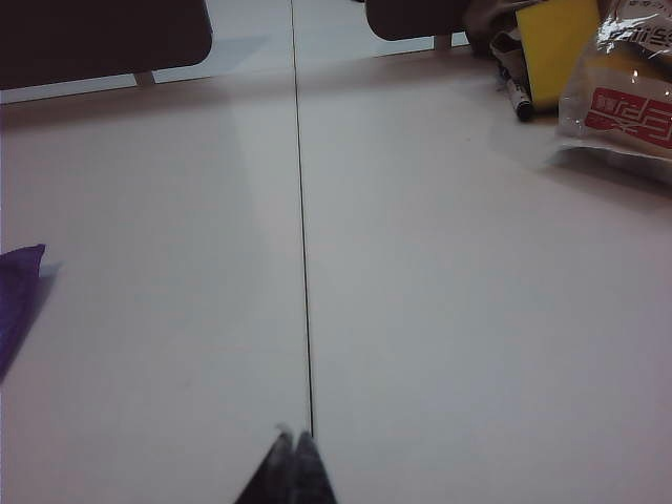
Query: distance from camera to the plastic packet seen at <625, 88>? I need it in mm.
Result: 337
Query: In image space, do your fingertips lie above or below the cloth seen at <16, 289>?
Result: below
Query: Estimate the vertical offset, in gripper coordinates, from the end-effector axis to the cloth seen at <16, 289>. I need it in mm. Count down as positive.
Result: 104
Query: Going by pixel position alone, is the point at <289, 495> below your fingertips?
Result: yes
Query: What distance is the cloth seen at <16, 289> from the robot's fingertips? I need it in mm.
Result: 299
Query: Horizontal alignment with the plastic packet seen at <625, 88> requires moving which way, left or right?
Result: right
